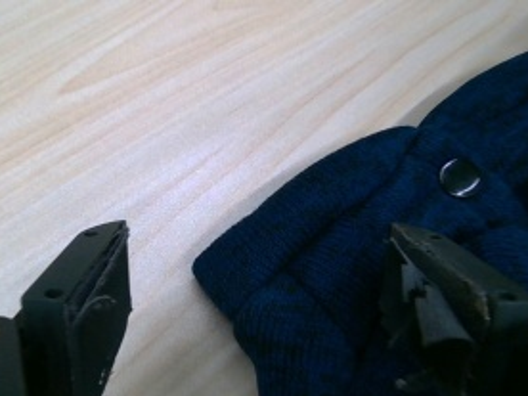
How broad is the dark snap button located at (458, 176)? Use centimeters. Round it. About 1 centimeter
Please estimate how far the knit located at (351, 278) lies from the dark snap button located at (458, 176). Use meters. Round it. About 0.04 meters
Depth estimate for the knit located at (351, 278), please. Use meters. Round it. About 0.09 meters
